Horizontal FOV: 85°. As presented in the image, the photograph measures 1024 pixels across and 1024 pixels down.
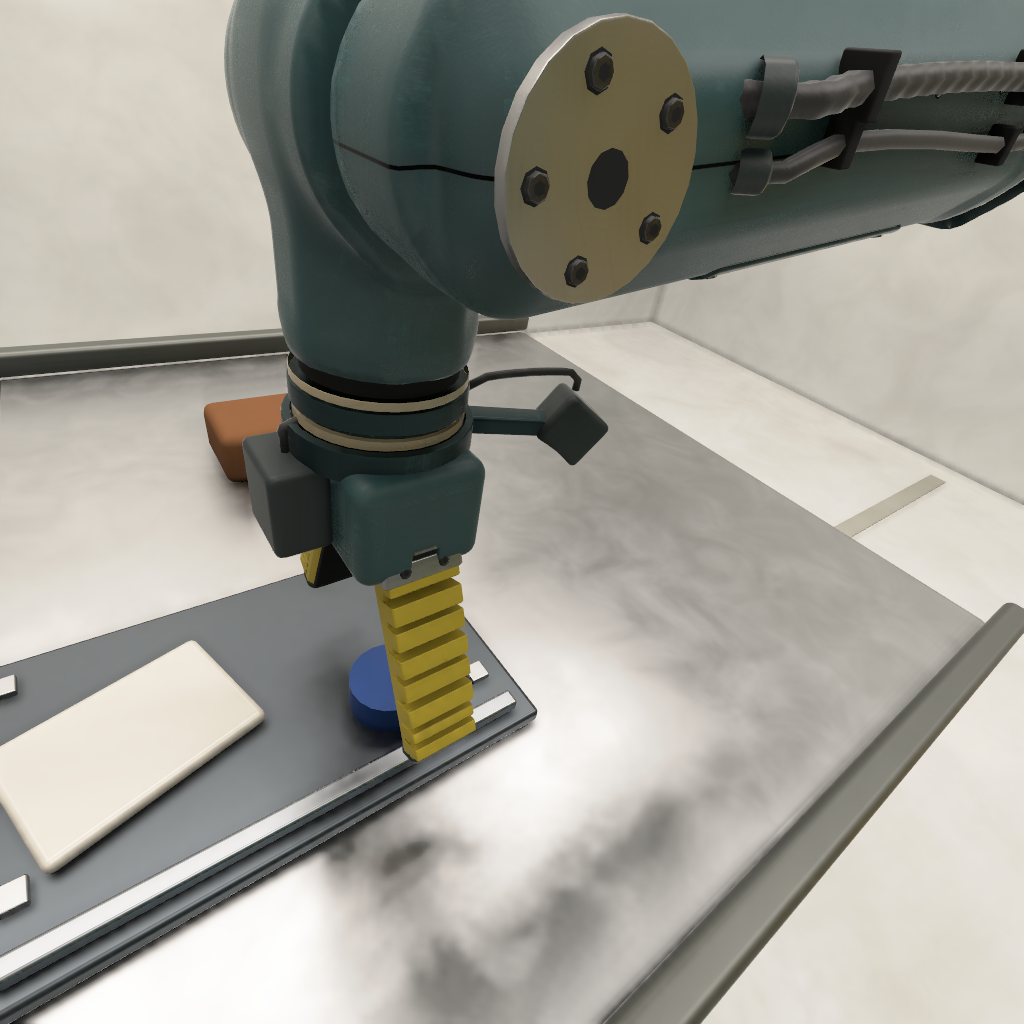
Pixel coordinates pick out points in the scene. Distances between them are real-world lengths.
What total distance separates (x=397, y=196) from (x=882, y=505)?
2.774 m

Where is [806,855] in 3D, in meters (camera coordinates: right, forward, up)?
(0.143, 0.269, -0.166)

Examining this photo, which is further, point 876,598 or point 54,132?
point 54,132

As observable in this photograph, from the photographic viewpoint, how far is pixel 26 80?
168.6 cm

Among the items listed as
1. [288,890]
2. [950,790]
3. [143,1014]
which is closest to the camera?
[143,1014]

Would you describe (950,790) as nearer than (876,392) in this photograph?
Yes

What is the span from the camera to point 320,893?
24.7 cm

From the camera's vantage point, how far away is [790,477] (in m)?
2.452

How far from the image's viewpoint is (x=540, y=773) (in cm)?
30.7

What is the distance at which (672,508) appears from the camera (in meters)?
0.541

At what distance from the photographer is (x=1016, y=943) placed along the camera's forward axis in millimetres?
1074

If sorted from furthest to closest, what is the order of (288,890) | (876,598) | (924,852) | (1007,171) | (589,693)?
(924,852), (876,598), (589,693), (288,890), (1007,171)

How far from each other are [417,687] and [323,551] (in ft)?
0.308

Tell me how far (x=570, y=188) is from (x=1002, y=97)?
0.490ft

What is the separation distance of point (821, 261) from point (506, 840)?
11.709 feet

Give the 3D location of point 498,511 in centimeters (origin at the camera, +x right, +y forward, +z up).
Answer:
(-1.2, 49.3, 0.0)

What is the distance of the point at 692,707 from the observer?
14.10 inches

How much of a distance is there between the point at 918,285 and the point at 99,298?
3.597 meters

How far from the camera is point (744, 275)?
11.112ft

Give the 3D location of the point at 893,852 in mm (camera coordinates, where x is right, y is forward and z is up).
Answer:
(809, 1179, -722)

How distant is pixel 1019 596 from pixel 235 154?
3302mm

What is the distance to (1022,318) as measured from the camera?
2439mm

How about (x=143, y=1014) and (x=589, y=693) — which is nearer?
(x=143, y=1014)
